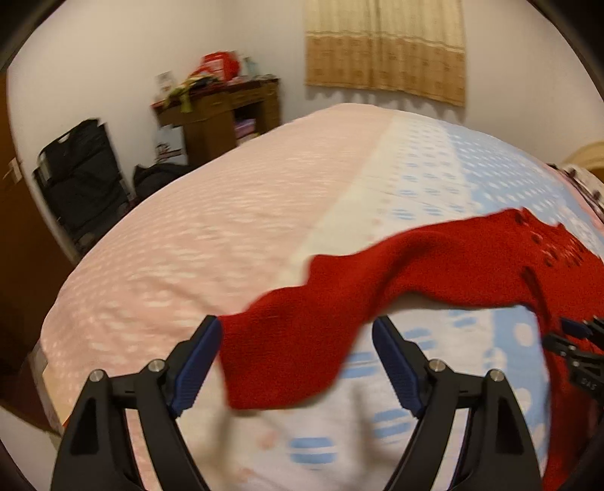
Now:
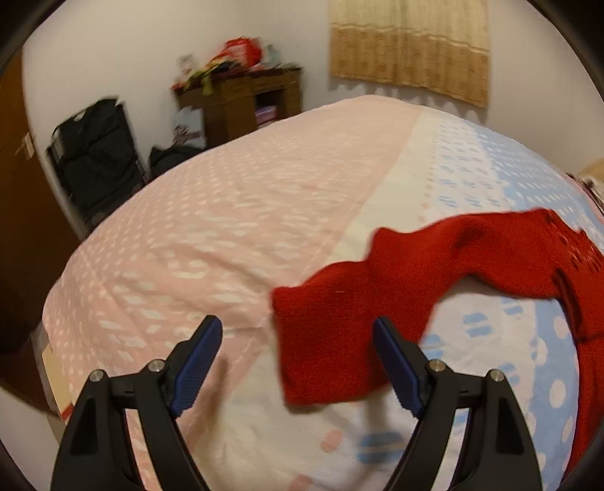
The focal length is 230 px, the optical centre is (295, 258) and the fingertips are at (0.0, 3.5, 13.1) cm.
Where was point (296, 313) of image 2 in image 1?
[235, 336]
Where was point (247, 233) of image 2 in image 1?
[205, 265]
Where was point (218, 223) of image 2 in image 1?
[181, 255]
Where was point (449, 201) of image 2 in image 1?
[404, 214]
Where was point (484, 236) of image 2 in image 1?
[435, 248]
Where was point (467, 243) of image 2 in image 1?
[410, 260]
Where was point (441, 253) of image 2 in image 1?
[378, 273]
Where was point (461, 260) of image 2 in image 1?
[401, 278]
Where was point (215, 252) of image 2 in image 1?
[178, 283]
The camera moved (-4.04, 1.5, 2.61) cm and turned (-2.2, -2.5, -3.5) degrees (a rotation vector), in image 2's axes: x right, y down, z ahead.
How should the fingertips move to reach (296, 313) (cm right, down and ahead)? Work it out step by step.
In image 1: (235, 336)
Lens distortion: too large to triangulate
Estimated depth ~ 11.6 cm
Right of the camera = (x - centre x) * depth / focal length = (296 - 295) * 11.6 / 230 = 0.1 cm
Down from the camera = (y - centre y) * depth / focal length = (313 - 258) * 11.6 / 230 = 2.8 cm
From the fingertips = (right, down, depth) - fingertips = (0.1, 2.8, 11.6) - (0.0, 3.5, 13.1) = (0.1, -0.7, -1.5) cm
Between the fingers? maybe
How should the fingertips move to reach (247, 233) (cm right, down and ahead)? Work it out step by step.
In image 1: (205, 265)
Lens distortion: too large to triangulate
Estimated depth ~ 20.0 cm
Right of the camera = (x - centre x) * depth / focal length = (247 - 295) * 20.0 / 230 = -4.2 cm
Down from the camera = (y - centre y) * depth / focal length = (233 - 258) * 20.0 / 230 = -2.2 cm
From the fingertips = (right, down, depth) - fingertips = (-4.2, -2.2, 20.0) - (0.0, 3.5, 13.1) = (-4.2, -5.7, 6.9) cm
Between the fingers? no
